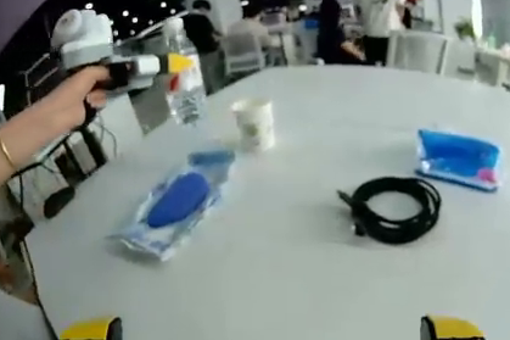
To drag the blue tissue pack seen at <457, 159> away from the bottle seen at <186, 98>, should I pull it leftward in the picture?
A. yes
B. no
B
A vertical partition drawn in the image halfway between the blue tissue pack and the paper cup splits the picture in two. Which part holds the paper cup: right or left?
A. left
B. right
A
